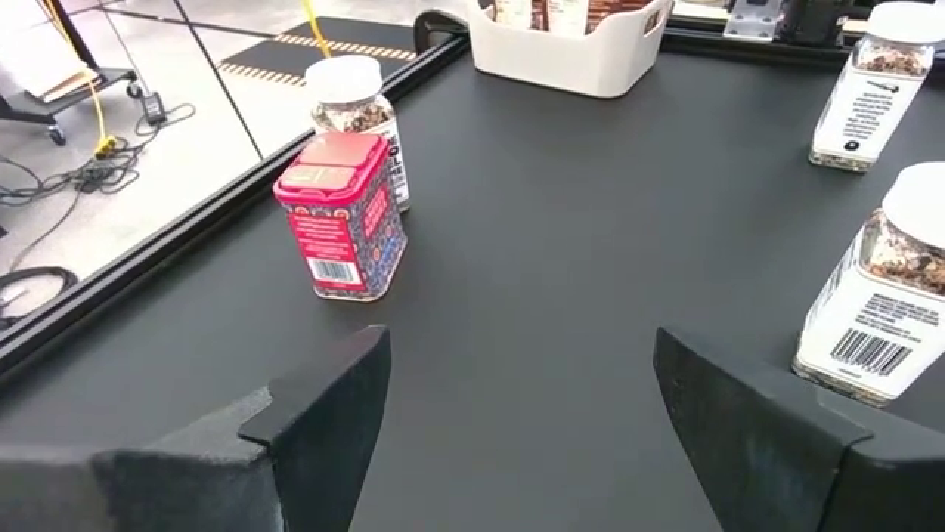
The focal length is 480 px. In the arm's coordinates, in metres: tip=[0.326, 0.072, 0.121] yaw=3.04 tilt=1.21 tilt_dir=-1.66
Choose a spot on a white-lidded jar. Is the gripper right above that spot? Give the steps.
White-lidded jar: pixel (352, 110)
Where the gripper would land: below the picture
Offset right in the picture ≈ -0.087 m
Offset up in the picture ≈ 0.212 m
Picture right, in the arm's axes = (cos(yaw), sin(yaw)) = (cos(3.04), sin(3.04)) = (-0.995, 0.101)
Picture up, in the arm's axes = (-sin(yaw), cos(yaw)) = (-0.101, -0.995)
Move = offset right × picture right + offset up × picture up = -0.087 × (-0.995, 0.101) + 0.212 × (-0.101, -0.995) = (0.065, -0.220) m
New position = tip + move = (0.326, 0.072) + (0.065, -0.220) = (0.391, -0.148) m
Distance to move = √(0.065² + (-0.220)²) = 0.229 m
Lined up (within 0.02 m)? 0.229 ≥ 0.02, so no
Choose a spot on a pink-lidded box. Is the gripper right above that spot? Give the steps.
Pink-lidded box: pixel (332, 189)
Where the gripper would land: below the picture
Offset right in the picture ≈ -0.085 m
Offset up in the picture ≈ 0.140 m
Picture right, in the arm's axes = (cos(yaw), sin(yaw)) = (cos(3.04), sin(3.04)) = (-0.995, 0.101)
Picture up, in the arm's axes = (-sin(yaw), cos(yaw)) = (-0.101, -0.995)
Move = offset right × picture right + offset up × picture up = -0.085 × (-0.995, 0.101) + 0.140 × (-0.101, -0.995) = (0.070, -0.148) m
New position = tip + move = (0.326, 0.072) + (0.070, -0.148) = (0.396, -0.076) m
Distance to move = √(0.070² + (-0.148)²) = 0.164 m
Lined up (within 0.02 m)? 0.164 ≥ 0.02, so no
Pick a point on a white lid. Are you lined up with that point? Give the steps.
White lid: pixel (343, 79)
Where the gripper would land: below the picture
Offset right in the picture ≈ -0.092 m
Offset up in the picture ≈ 0.225 m
Picture right, in the arm's axes = (cos(yaw), sin(yaw)) = (cos(3.04), sin(3.04)) = (-0.995, 0.101)
Picture up, in the arm's axes = (-sin(yaw), cos(yaw)) = (-0.101, -0.995)
Move = offset right × picture right + offset up × picture up = -0.092 × (-0.995, 0.101) + 0.225 × (-0.101, -0.995) = (0.069, -0.233) m
New position = tip + move = (0.326, 0.072) + (0.069, -0.233) = (0.395, -0.161) m
Distance to move = √(0.069² + (-0.233)²) = 0.243 m
Lined up (within 0.02 m)? 0.243 ≥ 0.02, so no
